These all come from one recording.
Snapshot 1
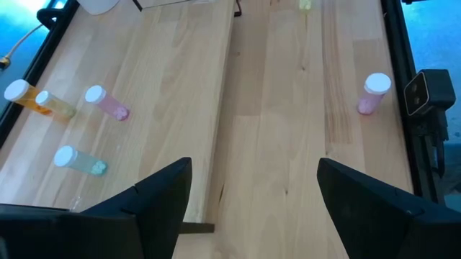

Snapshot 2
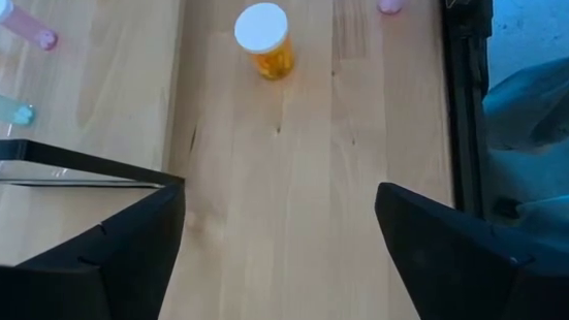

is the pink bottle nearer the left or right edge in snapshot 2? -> Left
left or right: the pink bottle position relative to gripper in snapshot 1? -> Left
